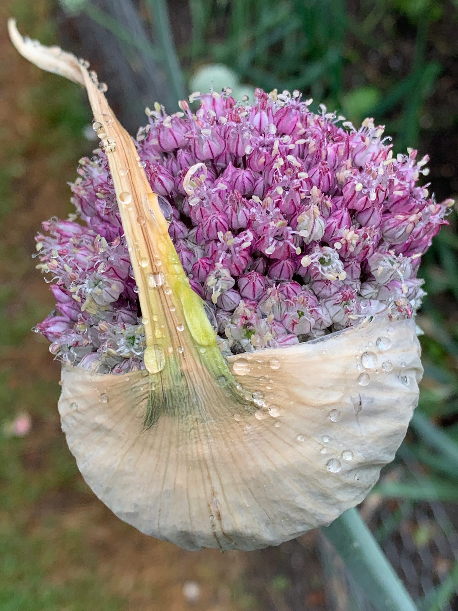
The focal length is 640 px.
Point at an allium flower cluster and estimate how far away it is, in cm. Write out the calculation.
Pixel: (247, 230)
Endpoints: (43, 269), (452, 202)
Apparent span = √((452 − 43)² + (269 − 202)²) = 414 px
True span ≈ 6.4 cm
Distance = focal length × true span / apparent span = 640 × 6.4 / 414 = 9.9 cm
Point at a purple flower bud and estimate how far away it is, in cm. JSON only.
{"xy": [399, 226], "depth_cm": 10.2}
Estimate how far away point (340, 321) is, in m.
0.093
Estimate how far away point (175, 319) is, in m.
0.081
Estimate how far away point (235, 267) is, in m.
0.094
